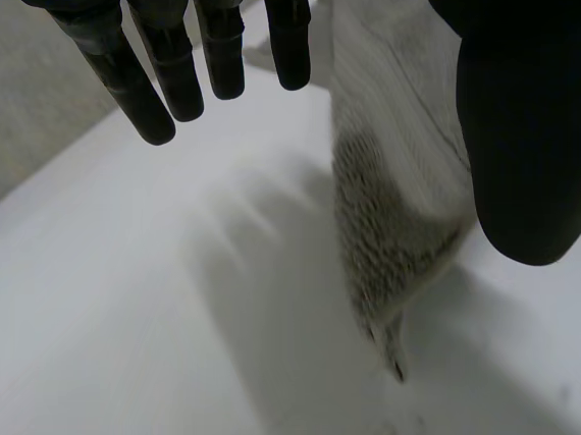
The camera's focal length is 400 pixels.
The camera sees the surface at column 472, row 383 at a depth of 15 cm.
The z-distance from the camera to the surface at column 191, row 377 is 20 cm.
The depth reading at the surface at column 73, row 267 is 29 cm.
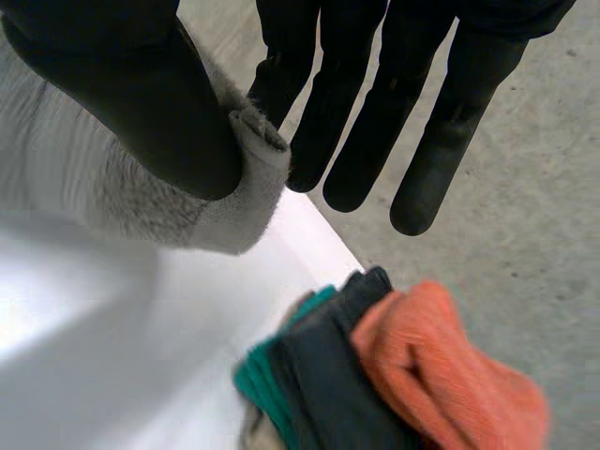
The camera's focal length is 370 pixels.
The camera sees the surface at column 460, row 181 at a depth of 58 cm.
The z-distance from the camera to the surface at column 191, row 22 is 71 cm.
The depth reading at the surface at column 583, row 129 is 48 cm.
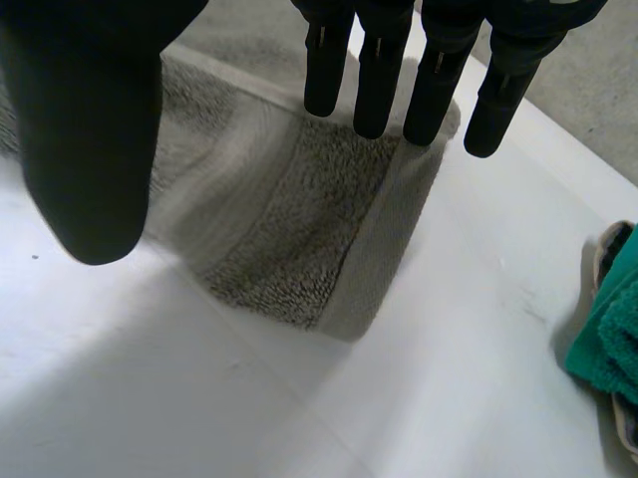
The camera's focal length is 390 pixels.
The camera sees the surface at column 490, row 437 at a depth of 18 cm.
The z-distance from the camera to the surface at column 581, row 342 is 21 cm.
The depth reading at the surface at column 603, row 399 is 22 cm.
